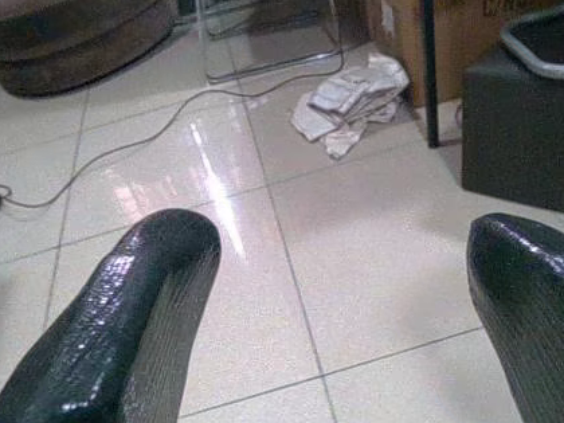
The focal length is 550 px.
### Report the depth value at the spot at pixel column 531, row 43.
38.0in

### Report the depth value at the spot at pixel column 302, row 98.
59.3in

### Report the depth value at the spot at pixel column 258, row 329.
41.1in

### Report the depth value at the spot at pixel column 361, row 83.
53.7in

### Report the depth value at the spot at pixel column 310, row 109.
57.6in

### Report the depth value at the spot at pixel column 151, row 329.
2.7in

